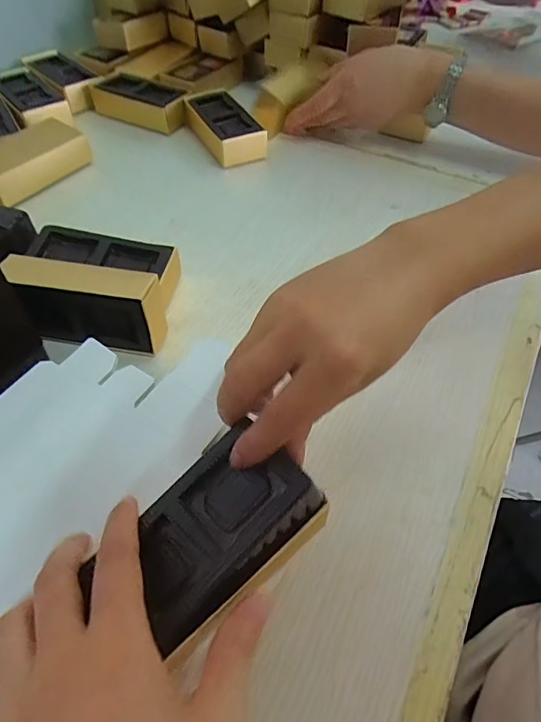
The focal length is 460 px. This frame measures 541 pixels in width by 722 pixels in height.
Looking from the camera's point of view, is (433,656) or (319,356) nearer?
(319,356)

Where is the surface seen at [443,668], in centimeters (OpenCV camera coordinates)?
(8.7, 15.5, 23.2)

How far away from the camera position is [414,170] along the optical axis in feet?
1.686

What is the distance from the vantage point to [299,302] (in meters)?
0.192

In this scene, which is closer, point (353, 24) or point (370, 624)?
point (370, 624)

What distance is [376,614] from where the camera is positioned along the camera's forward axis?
9.74 inches

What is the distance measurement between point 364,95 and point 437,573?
0.475 metres

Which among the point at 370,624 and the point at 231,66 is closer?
the point at 370,624

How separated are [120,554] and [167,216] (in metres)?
0.350

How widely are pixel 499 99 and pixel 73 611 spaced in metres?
0.528

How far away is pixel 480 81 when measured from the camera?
0.438 m

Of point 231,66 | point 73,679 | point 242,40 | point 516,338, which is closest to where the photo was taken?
point 73,679

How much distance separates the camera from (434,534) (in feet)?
0.894

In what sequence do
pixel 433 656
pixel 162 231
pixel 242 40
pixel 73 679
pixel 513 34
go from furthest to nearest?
pixel 513 34
pixel 242 40
pixel 162 231
pixel 433 656
pixel 73 679

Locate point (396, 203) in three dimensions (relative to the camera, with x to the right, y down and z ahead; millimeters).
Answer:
(131, -164, 479)

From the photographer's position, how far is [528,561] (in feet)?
1.328

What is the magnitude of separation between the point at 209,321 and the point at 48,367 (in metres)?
0.127

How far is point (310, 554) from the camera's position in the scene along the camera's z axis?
0.263m

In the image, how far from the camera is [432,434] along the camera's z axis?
12.30 inches

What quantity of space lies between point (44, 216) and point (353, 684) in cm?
49.3

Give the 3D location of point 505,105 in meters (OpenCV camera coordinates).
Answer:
(0.228, -0.248, 0.445)

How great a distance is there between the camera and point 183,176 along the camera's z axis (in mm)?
495

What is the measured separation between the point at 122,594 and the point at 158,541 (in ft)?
0.099
